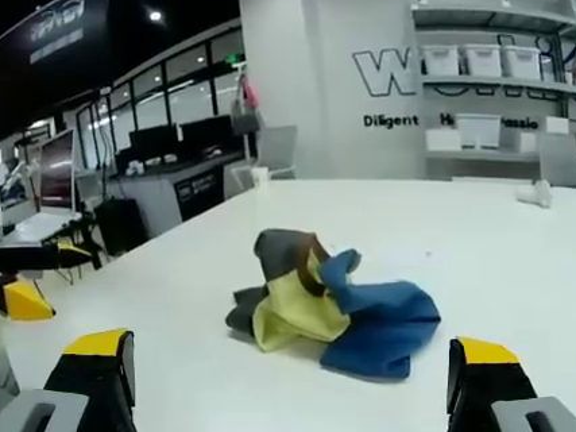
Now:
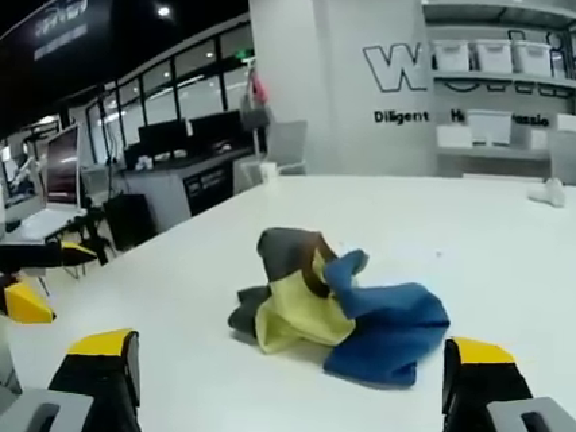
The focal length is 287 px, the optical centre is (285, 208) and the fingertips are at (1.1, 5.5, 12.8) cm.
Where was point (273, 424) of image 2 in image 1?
[273, 419]
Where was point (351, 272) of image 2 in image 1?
[345, 270]
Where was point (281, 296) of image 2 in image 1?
[278, 294]
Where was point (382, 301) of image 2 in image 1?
[375, 298]
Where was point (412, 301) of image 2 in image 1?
[403, 298]
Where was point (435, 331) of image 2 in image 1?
[426, 326]
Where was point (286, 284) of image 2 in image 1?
[283, 283]
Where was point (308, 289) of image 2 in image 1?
[303, 288]
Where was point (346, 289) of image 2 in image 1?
[340, 287]
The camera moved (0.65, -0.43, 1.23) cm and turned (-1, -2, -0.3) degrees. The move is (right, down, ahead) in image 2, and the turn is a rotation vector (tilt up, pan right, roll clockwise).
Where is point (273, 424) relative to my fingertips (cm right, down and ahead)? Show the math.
In image 1: (273, 419)
Lens distortion: too large to triangulate
Estimated depth ≈ 22.3 cm
Right of the camera ≈ -1.3 cm
Down from the camera ≈ 21.3 cm
Offset = (right, down, depth) − fingertips = (-1.3, 21.3, 22.3) − (1.1, 5.5, 12.8) = (-2.4, 15.8, 9.5) cm
Between the fingers? no
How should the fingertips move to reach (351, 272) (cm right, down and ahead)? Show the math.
In image 1: (345, 270)
Lens distortion: small
Corrected for the turn = (345, 270) rotated by (1, 2, 0.3) degrees = (355, 266)
Disparity in y = 266 − 272 = -6 px, too small to triangulate
Estimated depth ≈ 28.9 cm
Right of the camera ≈ 6.8 cm
Down from the camera ≈ 6.7 cm
Offset = (right, down, depth) − fingertips = (6.8, 6.7, 28.9) − (1.1, 5.5, 12.8) = (5.7, 1.2, 16.1) cm
Between the fingers? no
